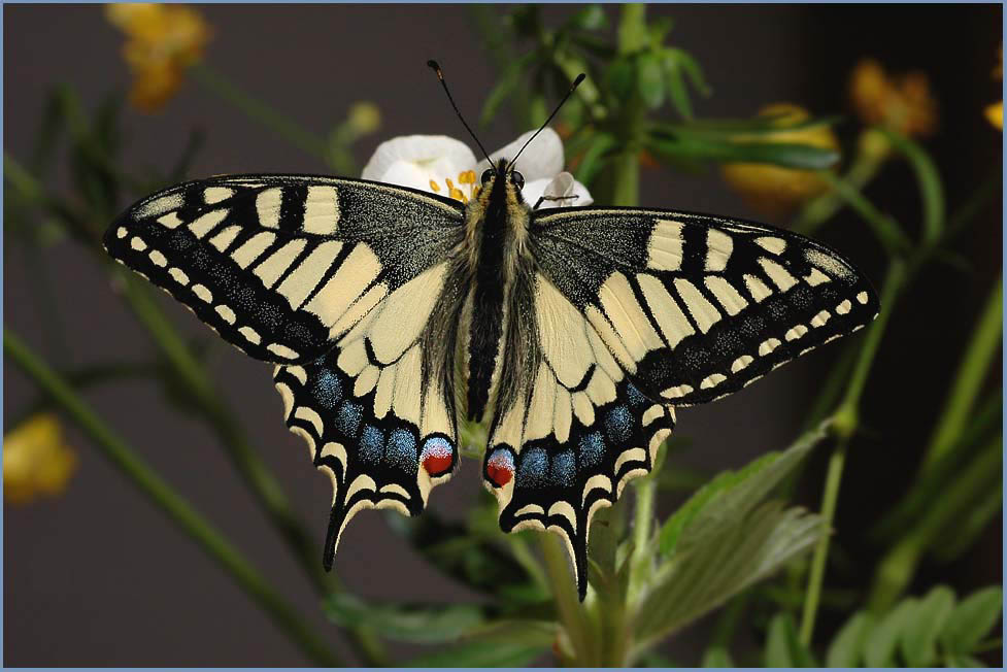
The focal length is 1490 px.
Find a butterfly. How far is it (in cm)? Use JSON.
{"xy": [488, 326], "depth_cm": 14.6}
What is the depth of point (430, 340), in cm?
14.8
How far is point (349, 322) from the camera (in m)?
0.144
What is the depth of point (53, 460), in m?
0.213
